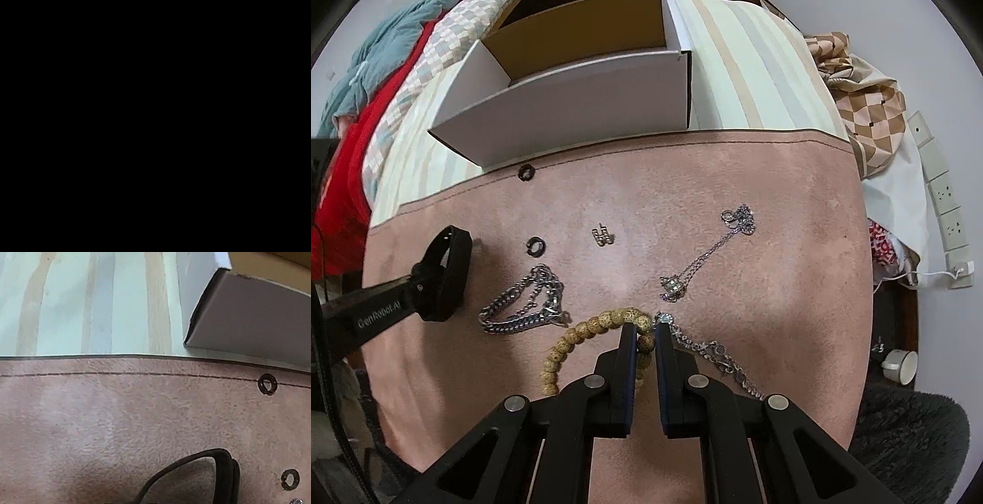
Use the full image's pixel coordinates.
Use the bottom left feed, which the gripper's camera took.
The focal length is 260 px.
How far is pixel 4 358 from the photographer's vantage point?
135mm

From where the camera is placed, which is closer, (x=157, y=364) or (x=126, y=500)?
(x=126, y=500)

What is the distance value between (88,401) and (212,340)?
0.243ft

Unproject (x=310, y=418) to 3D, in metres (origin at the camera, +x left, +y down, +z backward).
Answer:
(-0.103, 0.020, -0.151)

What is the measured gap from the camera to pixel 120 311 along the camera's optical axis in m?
0.156

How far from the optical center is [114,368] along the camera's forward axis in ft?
0.466

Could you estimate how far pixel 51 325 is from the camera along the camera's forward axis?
0.146 metres

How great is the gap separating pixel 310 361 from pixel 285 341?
0.115ft

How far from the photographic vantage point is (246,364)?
0.155 meters

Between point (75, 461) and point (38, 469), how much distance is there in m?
0.021

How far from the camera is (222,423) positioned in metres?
0.140

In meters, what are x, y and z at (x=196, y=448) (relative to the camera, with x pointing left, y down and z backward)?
(-0.022, 0.037, -0.133)

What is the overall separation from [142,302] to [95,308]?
2.9 cm

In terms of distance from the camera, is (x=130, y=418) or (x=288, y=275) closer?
(x=130, y=418)

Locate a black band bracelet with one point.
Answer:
(216, 490)

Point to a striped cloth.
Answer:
(50,273)

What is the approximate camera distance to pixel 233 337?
0.433 feet

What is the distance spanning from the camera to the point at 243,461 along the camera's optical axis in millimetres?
134

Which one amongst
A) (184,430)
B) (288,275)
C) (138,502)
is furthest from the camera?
(288,275)
